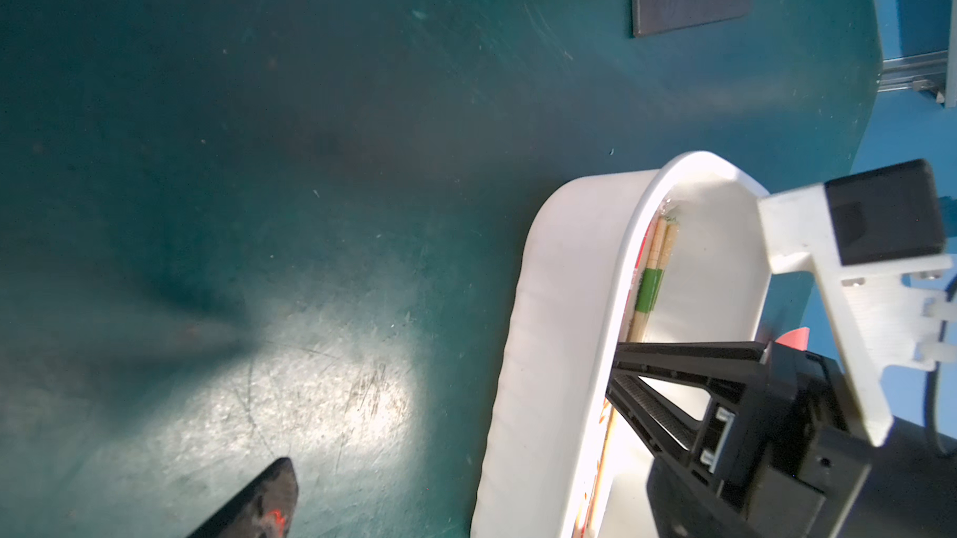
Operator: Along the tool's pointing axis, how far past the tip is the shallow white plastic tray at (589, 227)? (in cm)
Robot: Looks like 6.1 centimeters.
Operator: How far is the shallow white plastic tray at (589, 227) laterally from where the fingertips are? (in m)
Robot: About 0.044 meters right.
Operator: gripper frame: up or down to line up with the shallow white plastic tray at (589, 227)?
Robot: The gripper should go up.
